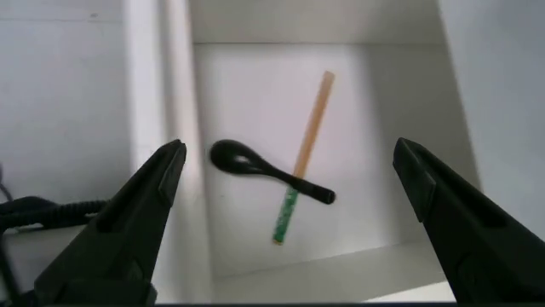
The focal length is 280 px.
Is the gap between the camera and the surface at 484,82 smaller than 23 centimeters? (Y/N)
Y.
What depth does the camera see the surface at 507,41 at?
15.8 centimeters.
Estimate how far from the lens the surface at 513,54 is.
15.6 centimeters.
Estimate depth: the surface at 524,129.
15.5 centimeters.
